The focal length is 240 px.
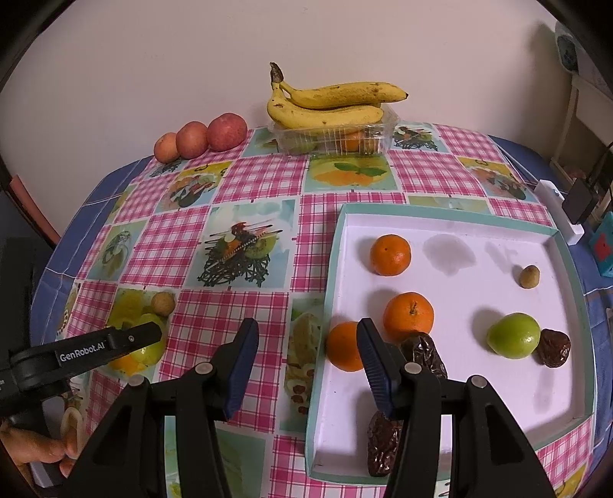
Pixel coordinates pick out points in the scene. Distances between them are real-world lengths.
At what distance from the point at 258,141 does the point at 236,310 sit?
0.328 m

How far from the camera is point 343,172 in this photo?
286 mm

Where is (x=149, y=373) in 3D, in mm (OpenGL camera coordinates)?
(-153, -109, -176)

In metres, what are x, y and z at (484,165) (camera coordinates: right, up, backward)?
(0.297, 0.162, -0.280)

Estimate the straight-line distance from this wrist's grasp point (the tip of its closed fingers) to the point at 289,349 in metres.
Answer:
0.062

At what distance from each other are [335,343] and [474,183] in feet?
0.920

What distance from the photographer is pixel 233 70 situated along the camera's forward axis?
328 mm

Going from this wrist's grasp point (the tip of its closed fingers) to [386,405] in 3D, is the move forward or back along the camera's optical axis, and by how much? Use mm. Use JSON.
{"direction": "back", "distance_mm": 64}

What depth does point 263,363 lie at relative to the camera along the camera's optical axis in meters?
0.175

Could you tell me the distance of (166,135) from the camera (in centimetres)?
38.5

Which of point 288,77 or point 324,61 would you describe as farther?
point 288,77

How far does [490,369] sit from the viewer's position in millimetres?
135

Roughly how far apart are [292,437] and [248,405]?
0.042 metres

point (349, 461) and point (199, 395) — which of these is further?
point (349, 461)

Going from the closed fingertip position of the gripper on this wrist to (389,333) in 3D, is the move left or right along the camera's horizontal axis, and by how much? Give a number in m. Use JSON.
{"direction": "right", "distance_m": 0.060}

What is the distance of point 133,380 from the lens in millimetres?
61

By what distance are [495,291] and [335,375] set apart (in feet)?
0.555

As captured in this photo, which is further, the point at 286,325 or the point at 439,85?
the point at 439,85

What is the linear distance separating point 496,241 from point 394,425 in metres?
0.219

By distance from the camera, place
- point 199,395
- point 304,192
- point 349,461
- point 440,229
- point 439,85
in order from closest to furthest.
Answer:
1. point 199,395
2. point 349,461
3. point 440,229
4. point 304,192
5. point 439,85

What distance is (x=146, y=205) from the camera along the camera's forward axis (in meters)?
0.331

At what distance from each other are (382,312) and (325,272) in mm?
64

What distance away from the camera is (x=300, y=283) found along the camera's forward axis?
0.212 meters

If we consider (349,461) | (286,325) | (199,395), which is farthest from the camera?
(286,325)

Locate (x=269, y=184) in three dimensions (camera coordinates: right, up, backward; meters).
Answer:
(-0.046, 0.103, -0.291)

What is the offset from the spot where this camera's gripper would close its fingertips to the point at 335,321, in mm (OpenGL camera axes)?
(23, -10, -52)

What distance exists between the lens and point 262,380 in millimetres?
168
